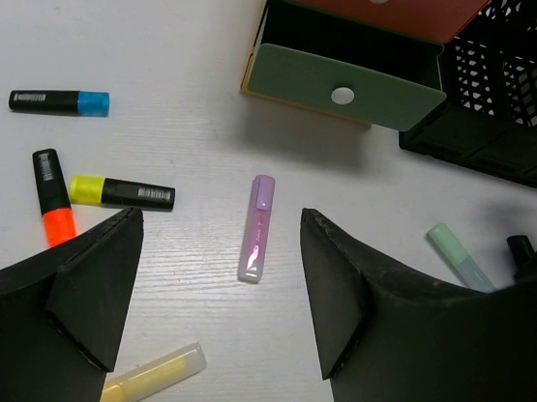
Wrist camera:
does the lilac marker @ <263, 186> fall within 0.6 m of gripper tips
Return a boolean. true
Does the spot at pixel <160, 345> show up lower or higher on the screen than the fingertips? lower
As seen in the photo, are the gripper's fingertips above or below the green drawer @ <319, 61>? below
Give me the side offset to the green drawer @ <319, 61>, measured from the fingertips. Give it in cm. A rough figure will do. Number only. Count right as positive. 8
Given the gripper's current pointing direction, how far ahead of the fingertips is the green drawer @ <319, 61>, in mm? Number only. 213
